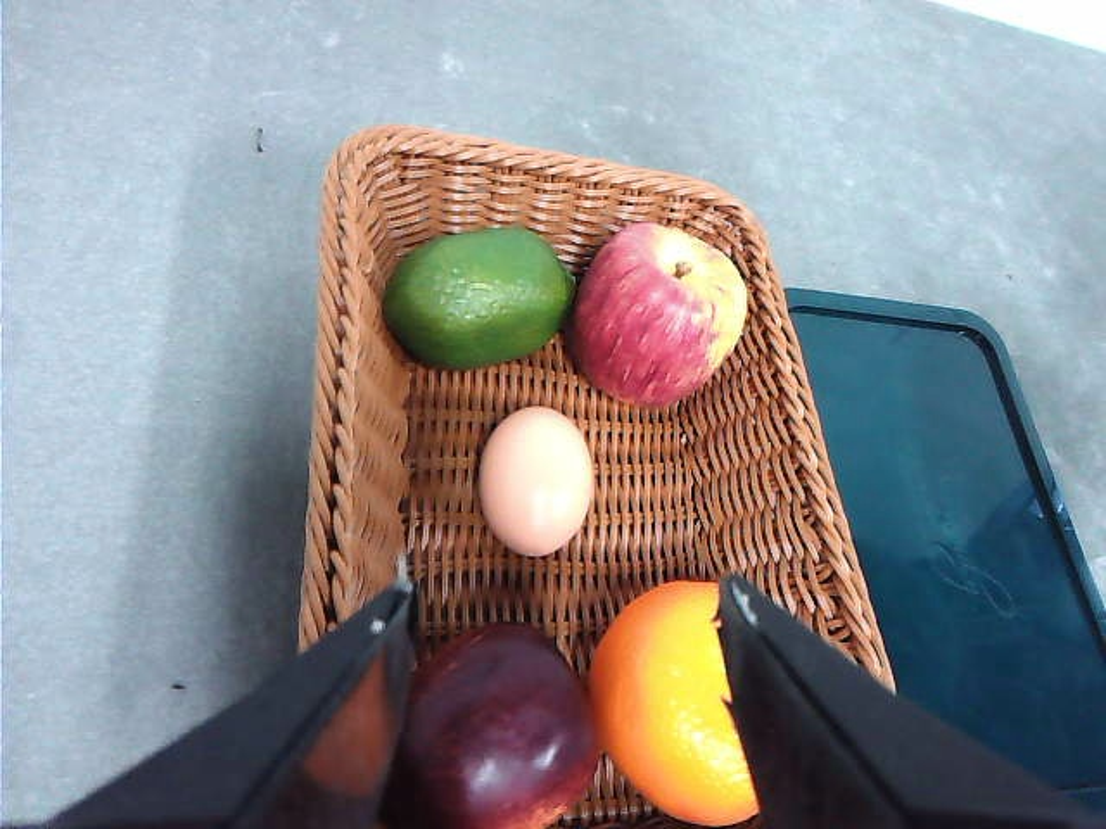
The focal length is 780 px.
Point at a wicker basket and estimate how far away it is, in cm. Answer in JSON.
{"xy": [712, 482], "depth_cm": 34.7}
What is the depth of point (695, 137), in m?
0.49
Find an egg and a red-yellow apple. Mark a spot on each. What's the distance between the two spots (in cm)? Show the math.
Egg: at (536, 461), depth ~ 29.3 cm
Red-yellow apple: at (659, 318), depth ~ 30.7 cm
Gap across the image ~ 7.3 cm
Depth gap = 30.7 - 29.3 = 1.4 cm
Straight-line distance = sqrt(gap across the image**2 + depth gap**2) = sqrt(7.3**2 + 1.4**2) = 7.4 cm
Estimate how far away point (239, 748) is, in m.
0.08
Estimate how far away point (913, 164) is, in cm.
55.3
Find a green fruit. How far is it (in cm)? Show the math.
Location: (481, 297)
Edges: (383, 312), (575, 284)
Apparent span = sqrt((575 - 383)**2 + (312 - 284)**2) = 194 px
True span ~ 8.0 cm
Depth = focal length * true span / apparent span = 780 * 8.0 / 194 = 32.2 cm
